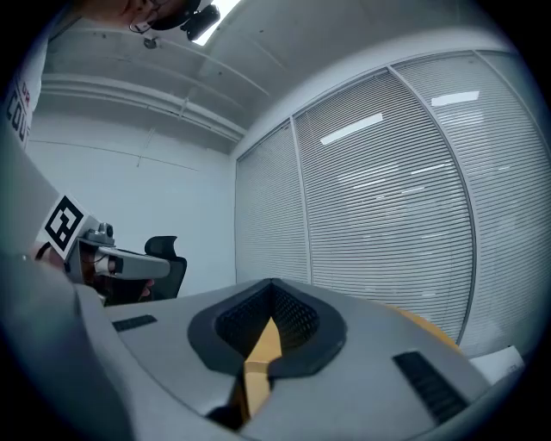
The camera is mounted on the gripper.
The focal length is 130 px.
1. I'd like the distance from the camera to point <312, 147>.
Approximately 103.3cm.
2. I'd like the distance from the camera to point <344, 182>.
Approximately 83.0cm.
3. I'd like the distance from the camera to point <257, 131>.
Approximately 165.3cm.
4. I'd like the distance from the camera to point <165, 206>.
Approximately 134.1cm.
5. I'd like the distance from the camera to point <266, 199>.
Approximately 137.4cm.
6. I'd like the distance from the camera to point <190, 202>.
Approximately 155.9cm.
